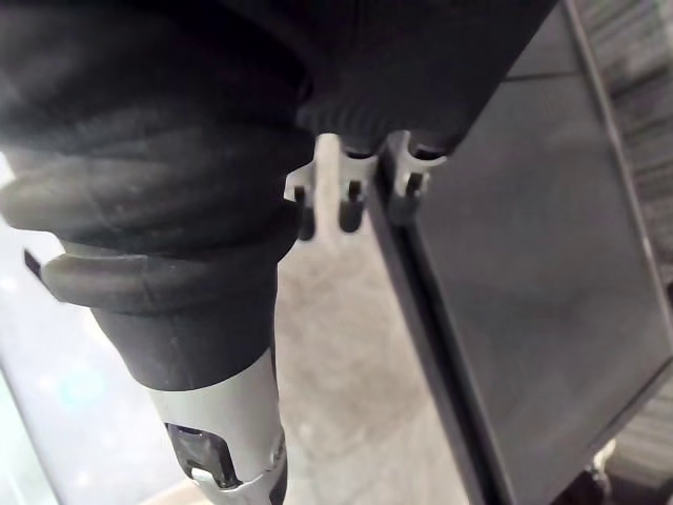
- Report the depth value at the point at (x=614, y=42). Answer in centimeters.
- Roughly 49.8 centimeters
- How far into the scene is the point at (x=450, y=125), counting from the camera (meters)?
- Roughly 0.084 meters
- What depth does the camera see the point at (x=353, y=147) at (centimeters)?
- Roughly 13.0 centimeters
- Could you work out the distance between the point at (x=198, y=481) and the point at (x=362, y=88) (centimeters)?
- Roughly 8.7 centimeters
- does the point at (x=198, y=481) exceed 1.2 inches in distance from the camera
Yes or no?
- Yes
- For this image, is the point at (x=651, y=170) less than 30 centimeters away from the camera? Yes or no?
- No
